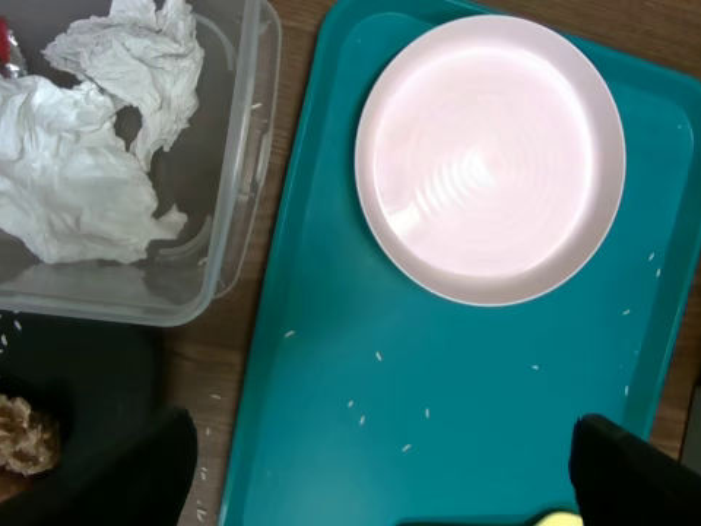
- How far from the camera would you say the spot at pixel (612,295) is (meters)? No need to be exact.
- It's 0.34 m away.
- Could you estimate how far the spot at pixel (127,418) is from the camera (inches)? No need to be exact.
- Depth: 12 in.
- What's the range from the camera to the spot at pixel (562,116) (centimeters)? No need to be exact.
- 32 cm from the camera.
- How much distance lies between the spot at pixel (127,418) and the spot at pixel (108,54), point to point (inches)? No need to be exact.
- Estimated: 9 in.
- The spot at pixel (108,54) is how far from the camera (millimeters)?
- I'd say 264 mm.
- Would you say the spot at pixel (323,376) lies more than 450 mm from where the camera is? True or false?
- False
